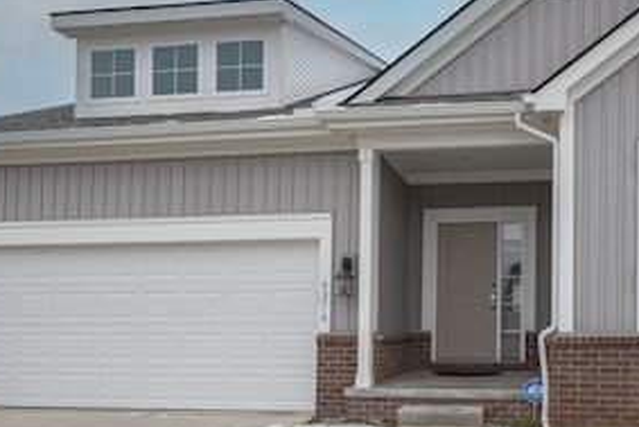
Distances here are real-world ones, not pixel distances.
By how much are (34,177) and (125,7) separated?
2799 mm

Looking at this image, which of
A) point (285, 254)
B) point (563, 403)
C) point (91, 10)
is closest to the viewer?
point (563, 403)

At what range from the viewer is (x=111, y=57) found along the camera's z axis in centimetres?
1491

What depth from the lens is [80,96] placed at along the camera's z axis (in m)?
15.0

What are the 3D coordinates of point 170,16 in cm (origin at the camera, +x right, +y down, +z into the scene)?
(-199, -262, 1443)

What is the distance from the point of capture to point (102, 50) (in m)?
14.9

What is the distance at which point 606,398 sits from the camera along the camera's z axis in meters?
10.0

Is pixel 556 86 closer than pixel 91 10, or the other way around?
pixel 556 86

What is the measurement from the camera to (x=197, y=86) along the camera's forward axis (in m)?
14.6

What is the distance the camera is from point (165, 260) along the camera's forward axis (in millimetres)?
12885

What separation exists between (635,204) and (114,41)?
7.82 metres

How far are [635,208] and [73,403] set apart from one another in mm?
7051

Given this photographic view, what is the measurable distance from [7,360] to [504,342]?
20.8 ft

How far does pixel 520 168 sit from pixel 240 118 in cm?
374

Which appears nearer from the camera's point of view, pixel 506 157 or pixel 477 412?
pixel 477 412

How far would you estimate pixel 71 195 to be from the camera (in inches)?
517

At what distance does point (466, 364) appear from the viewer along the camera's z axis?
13.8 m

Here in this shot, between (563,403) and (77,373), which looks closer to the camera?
(563,403)

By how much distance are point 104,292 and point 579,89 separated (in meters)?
6.17

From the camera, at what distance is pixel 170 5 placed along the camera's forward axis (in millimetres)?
14436

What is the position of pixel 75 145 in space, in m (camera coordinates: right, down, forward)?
(-2.89, -0.80, 12.82)

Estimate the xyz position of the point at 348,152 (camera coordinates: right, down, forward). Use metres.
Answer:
(0.33, -0.69, 12.24)

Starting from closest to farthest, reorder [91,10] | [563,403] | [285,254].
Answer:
[563,403]
[285,254]
[91,10]
